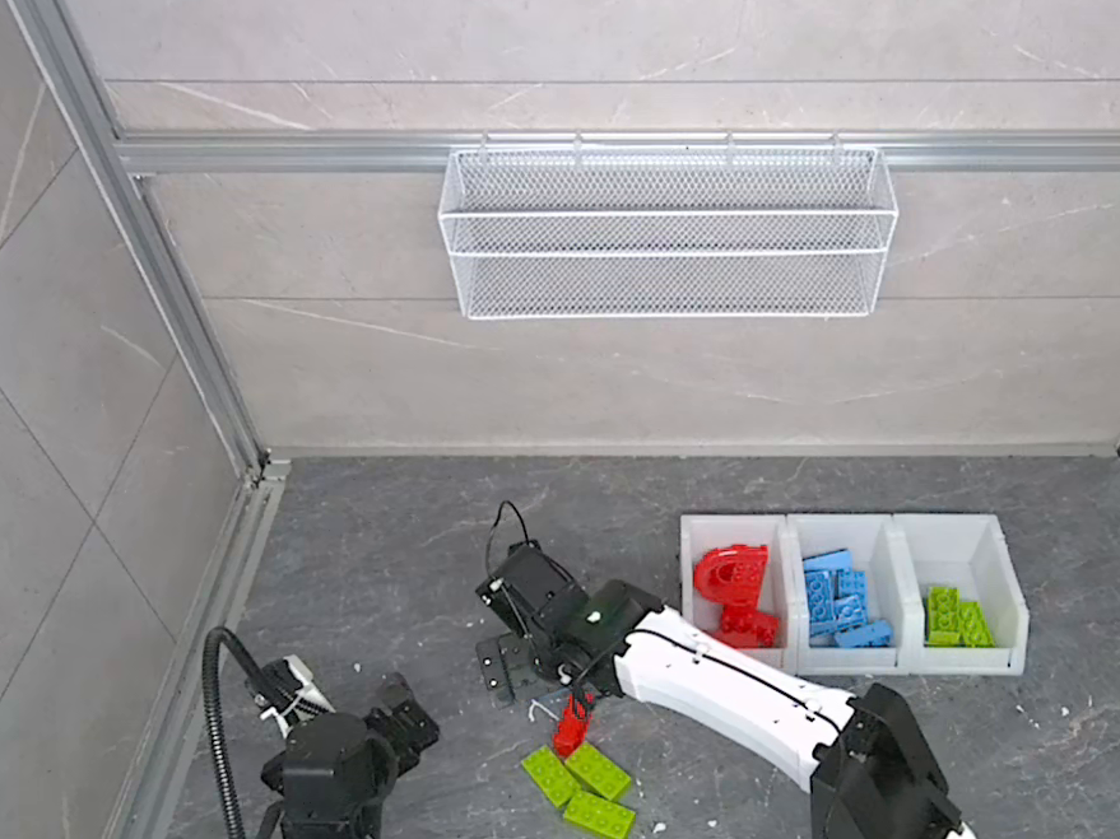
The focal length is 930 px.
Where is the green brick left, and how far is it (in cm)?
(551, 774), 93.5 cm
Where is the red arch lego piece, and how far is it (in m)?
(732, 574), 1.045 m
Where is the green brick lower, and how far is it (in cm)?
(616, 823), 89.6 cm
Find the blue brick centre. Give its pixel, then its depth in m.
(826, 607), 1.005 m
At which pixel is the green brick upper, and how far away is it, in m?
(586, 761), 0.935 m
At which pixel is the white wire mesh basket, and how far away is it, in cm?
(804, 243), 89.9 cm
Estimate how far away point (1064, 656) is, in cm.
103.9
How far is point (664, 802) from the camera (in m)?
0.927
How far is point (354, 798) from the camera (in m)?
0.676
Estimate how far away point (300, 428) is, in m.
1.245
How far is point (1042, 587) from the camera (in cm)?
109.9
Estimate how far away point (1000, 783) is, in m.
0.939
